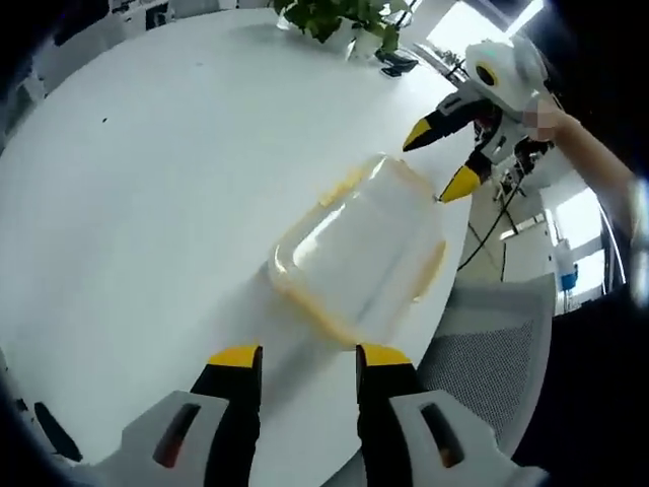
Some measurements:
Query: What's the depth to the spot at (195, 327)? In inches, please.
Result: 6.2 inches
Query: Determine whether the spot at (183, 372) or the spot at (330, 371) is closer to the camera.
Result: The spot at (183, 372)
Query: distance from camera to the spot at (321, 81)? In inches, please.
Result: 13.2 inches
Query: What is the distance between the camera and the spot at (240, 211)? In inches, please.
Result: 8.1 inches
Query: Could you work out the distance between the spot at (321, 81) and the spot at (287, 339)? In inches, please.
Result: 17.3 inches
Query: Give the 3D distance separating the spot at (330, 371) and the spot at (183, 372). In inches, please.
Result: 5.6 inches
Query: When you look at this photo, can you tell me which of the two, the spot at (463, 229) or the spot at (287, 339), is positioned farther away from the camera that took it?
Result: The spot at (463, 229)
